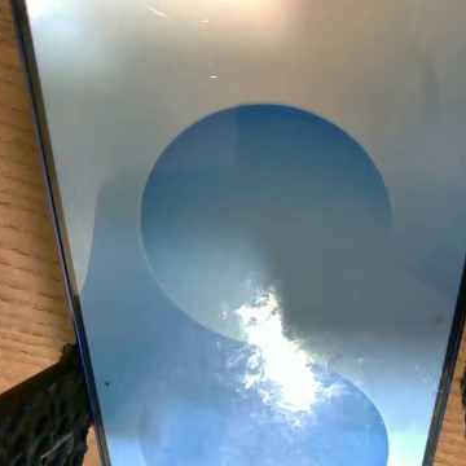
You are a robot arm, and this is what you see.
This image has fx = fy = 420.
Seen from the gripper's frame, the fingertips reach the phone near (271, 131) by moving 0 centimeters to the left, 6 centimeters up and 0 centimeters forward.
